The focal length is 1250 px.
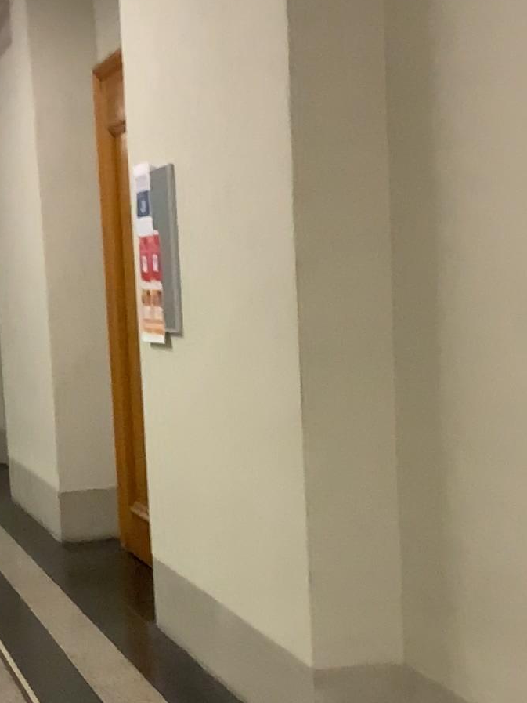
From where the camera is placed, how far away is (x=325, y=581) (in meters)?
3.58

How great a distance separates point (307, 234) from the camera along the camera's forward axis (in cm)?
352

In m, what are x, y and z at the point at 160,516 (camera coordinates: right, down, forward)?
(-0.41, 0.66, 4.93)

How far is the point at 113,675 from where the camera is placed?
449 cm

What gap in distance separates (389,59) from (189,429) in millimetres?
1589

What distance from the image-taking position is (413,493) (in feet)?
11.6

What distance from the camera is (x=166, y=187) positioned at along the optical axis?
15.0 feet

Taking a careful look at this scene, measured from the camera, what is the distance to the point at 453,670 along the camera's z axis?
3.36 m

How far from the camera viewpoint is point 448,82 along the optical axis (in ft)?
10.5

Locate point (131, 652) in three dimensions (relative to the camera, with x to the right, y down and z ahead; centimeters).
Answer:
(-51, 116, 478)

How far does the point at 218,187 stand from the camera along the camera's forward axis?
4017 mm

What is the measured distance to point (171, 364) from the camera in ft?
15.3

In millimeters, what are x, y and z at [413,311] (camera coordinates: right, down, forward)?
(408, -108, 3488)
